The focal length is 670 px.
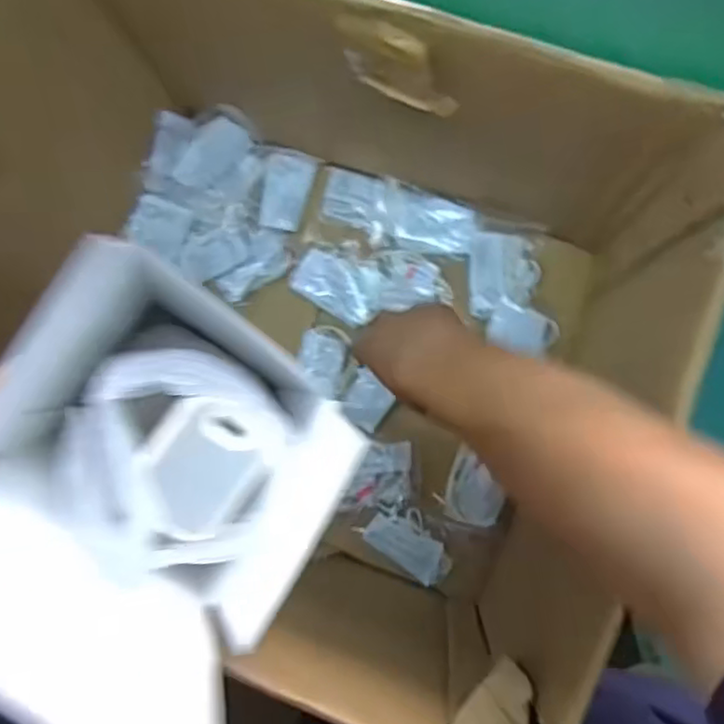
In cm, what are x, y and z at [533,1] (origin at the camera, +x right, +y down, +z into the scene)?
(21.2, -44.7, 84.1)

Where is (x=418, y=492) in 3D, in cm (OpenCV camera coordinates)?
(5.1, 11.8, 59.8)

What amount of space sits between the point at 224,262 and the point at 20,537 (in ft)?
1.65

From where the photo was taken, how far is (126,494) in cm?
17.3

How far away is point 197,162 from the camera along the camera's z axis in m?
0.62

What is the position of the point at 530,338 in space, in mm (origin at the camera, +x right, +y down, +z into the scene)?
(148, -20, 591)

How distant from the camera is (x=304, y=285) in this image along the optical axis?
2.067 ft

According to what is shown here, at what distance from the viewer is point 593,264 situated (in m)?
0.63

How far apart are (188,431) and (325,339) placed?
0.44 m

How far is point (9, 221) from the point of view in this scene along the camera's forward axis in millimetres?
442

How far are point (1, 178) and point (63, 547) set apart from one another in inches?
14.41

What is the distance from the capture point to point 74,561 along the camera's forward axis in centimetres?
14.9

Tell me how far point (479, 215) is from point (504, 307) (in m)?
0.09

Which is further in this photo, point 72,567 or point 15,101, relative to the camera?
point 15,101

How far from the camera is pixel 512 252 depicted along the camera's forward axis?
60.3 cm

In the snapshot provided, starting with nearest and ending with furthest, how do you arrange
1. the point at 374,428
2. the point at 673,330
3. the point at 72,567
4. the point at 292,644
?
the point at 72,567 → the point at 673,330 → the point at 292,644 → the point at 374,428

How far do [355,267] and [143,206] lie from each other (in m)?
0.20

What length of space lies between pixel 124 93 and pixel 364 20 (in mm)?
315

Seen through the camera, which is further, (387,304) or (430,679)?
(387,304)

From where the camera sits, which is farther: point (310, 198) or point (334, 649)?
point (310, 198)

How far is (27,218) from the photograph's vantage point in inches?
17.86

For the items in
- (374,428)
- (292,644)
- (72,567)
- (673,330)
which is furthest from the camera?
(374,428)

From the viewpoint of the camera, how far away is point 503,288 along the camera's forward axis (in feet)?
1.97
